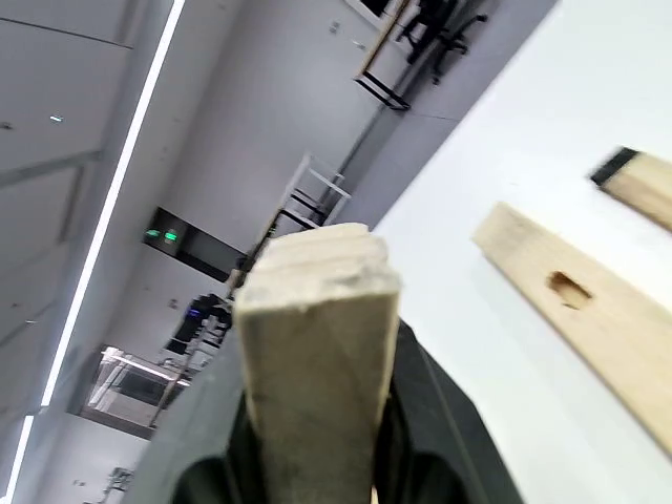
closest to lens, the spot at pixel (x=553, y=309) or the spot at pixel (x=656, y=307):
The spot at pixel (x=656, y=307)
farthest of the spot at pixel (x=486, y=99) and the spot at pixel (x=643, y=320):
The spot at pixel (x=486, y=99)
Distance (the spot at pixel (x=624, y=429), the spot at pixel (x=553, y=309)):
0.068 metres
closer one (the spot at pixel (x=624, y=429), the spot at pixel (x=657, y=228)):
The spot at pixel (x=624, y=429)
